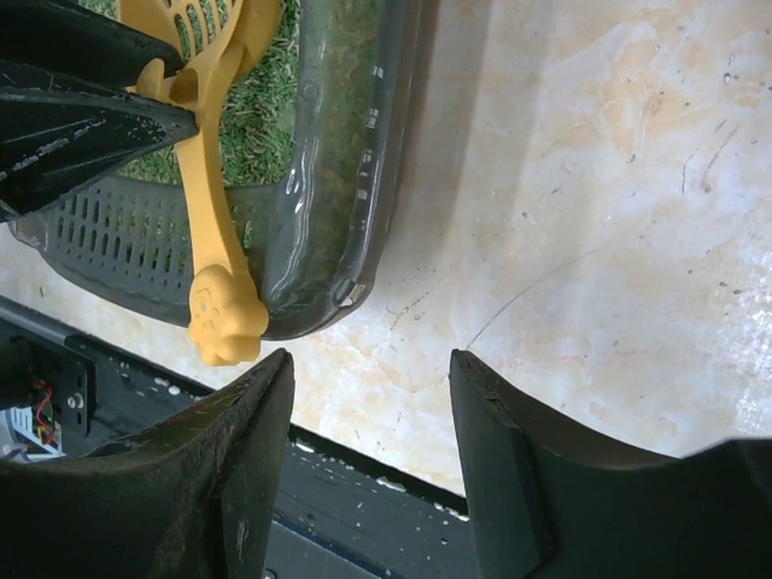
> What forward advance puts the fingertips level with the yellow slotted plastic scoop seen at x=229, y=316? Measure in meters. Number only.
0.034
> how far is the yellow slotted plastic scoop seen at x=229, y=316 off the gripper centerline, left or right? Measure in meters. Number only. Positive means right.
-0.059
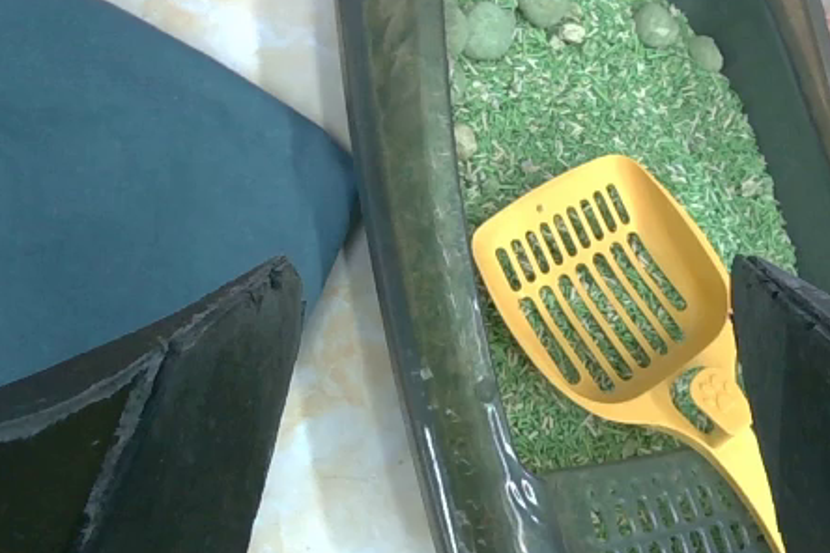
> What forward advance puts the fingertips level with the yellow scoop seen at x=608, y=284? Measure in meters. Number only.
0.110
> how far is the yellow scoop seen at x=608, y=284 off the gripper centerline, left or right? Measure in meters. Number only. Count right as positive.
0.045
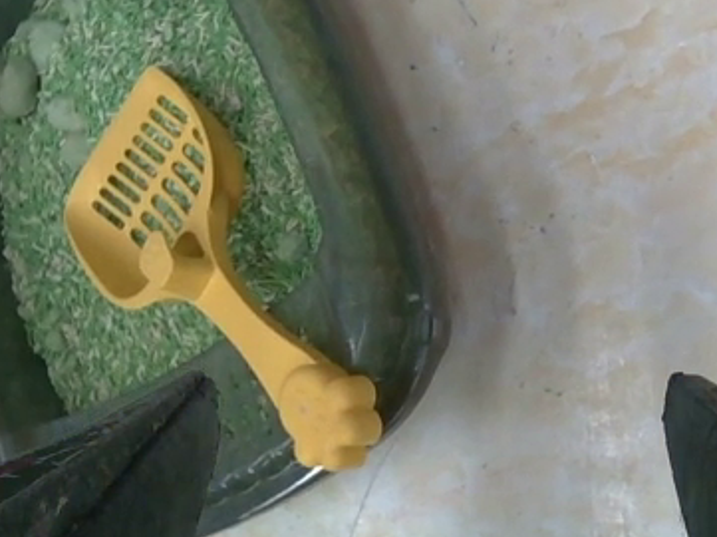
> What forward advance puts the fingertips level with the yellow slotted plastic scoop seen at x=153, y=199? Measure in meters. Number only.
0.217
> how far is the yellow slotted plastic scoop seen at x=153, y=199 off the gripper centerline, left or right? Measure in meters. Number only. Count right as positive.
-0.160
